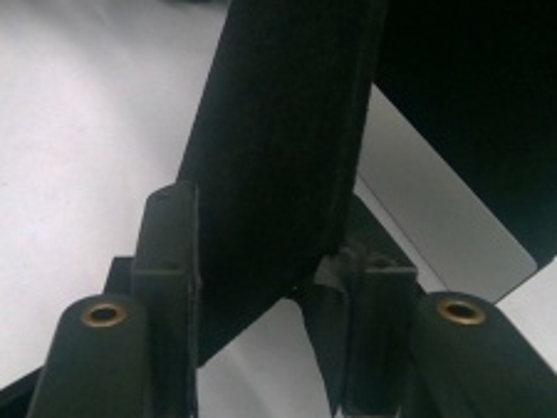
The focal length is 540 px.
What is the depth value of the strut at (290, 77)?
A) 3.3 centimeters
B) 5.2 centimeters
C) 8.2 centimeters
Answer: C
I want to know how far the surface at (431, 278) is from the camera.
A) 28.9 centimeters
B) 54.2 centimeters
C) 15.4 centimeters
Answer: C
Is the surface at (488, 117) or is the surface at (164, 406) the farther one from the camera?
A) the surface at (164, 406)
B) the surface at (488, 117)
Answer: B
Give the 3D distance separating the surface at (58, 179) and the surface at (164, 406).
A) 9.9 centimeters
B) 6.9 centimeters
Answer: A
the depth at the surface at (58, 179)?
A) 30.0 centimeters
B) 15.3 centimeters
Answer: B
